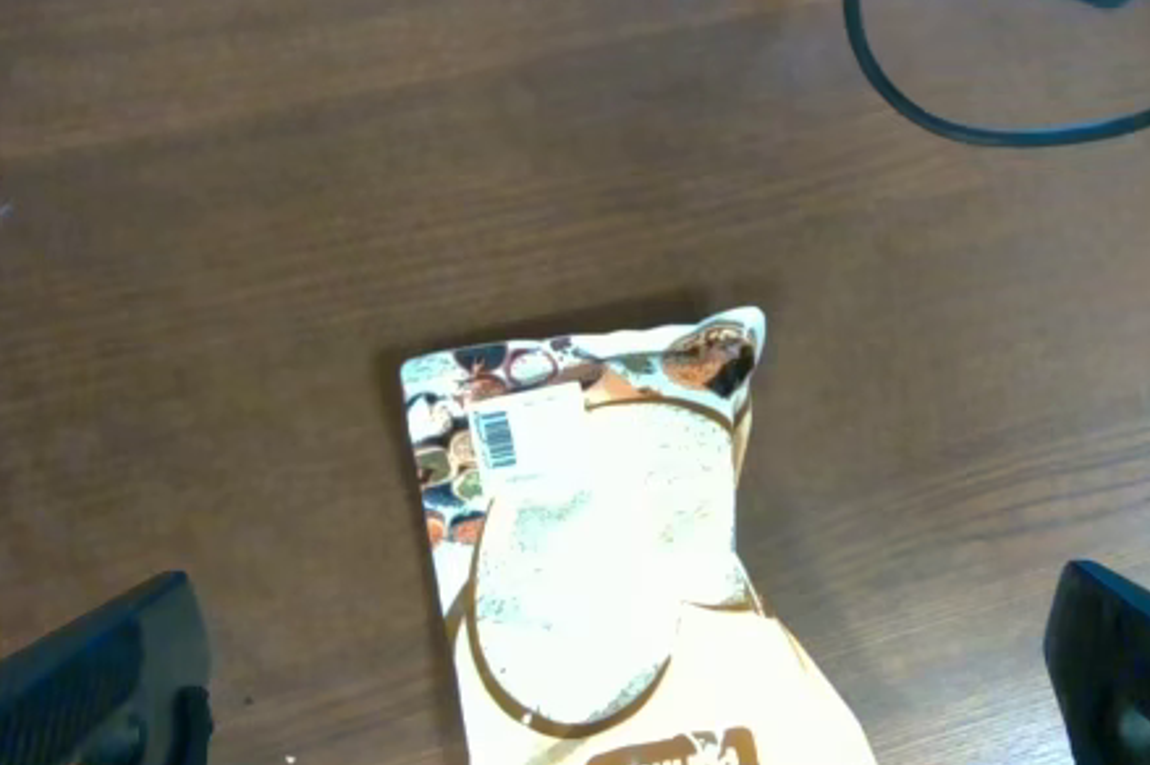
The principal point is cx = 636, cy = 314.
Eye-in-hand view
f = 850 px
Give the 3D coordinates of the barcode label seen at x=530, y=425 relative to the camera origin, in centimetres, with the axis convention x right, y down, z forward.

(-4.4, 4.7, 35.7)

